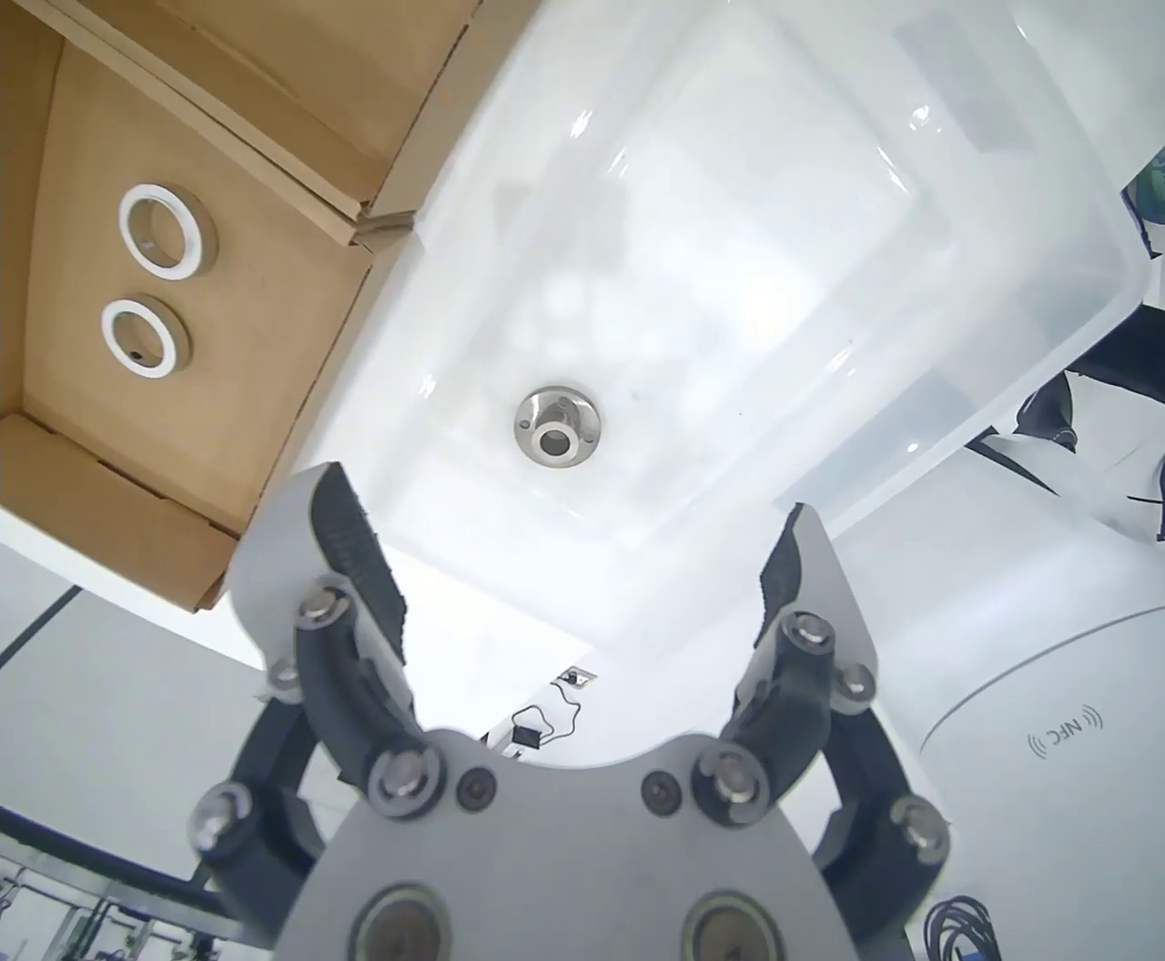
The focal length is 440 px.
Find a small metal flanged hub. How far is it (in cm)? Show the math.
Pixel: (556, 421)
Edge pixels: (514, 427), (600, 427)
Apparent size = 600 - 514 = 86 px
Physical size ≈ 5.5 cm
Depth = focal length · physical size / apparent size = 440 · 5.5 / 86 = 28.1 cm
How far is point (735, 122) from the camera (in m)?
0.20
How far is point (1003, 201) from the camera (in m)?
0.20
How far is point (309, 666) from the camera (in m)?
0.07
